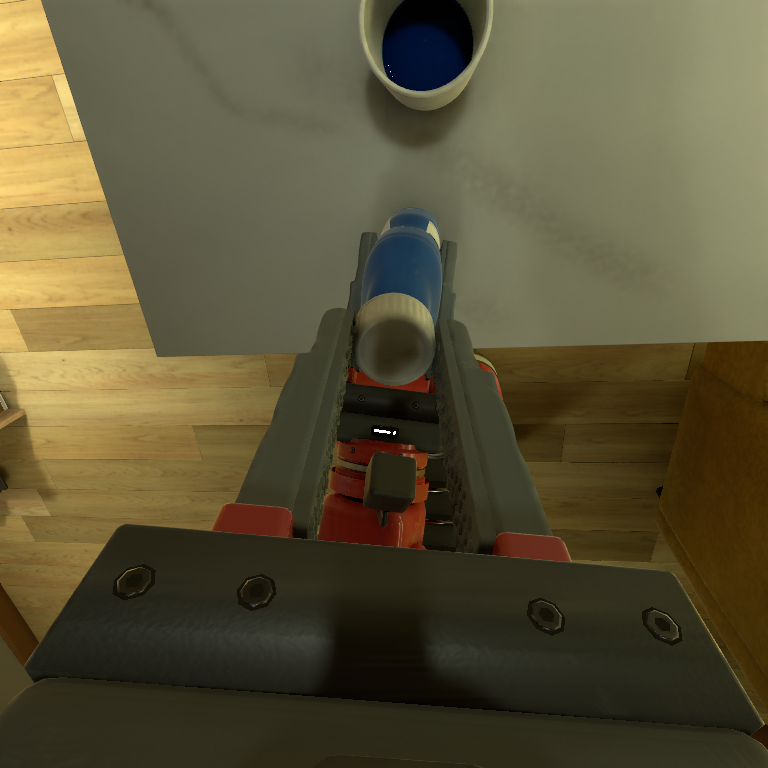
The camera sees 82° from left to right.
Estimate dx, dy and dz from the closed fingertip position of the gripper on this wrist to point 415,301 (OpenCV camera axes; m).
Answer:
(0.008, -0.011, -0.008)

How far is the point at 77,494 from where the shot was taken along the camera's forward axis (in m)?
1.680

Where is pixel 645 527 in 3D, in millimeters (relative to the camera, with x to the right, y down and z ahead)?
(869, 477, 1455)

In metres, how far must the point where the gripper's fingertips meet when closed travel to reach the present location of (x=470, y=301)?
0.280

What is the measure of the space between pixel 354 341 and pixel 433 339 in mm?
28

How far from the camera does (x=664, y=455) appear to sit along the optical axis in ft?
4.351

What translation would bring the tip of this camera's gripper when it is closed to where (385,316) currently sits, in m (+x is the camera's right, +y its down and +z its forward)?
(-0.003, -0.004, -0.020)

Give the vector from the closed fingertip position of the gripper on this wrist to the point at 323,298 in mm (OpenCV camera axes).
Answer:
(-65, -67, 276)

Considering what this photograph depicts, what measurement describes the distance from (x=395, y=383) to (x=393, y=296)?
0.103 feet

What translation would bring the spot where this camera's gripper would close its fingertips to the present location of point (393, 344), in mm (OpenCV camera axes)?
(0, 5, -15)

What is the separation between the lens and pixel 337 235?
414 millimetres

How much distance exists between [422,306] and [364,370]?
0.104ft

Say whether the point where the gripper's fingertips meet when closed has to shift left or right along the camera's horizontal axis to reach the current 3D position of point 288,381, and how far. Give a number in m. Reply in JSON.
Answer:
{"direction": "left", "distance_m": 0.029}

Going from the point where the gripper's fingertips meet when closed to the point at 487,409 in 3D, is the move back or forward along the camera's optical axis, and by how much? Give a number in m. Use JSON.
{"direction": "back", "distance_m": 0.054}

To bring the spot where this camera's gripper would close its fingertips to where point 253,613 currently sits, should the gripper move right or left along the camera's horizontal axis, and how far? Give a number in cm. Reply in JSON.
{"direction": "left", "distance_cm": 1.9}

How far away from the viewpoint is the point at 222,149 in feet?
1.284

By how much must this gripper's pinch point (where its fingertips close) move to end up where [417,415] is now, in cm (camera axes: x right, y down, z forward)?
(1.9, 4.0, 12.7)

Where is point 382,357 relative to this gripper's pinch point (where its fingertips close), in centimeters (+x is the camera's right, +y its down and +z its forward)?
(-0.4, 1.0, -1.2)

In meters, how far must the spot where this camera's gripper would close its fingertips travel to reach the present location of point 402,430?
0.136

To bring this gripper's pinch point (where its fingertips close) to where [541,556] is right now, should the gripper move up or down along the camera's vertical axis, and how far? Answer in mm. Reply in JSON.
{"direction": "down", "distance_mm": 48}
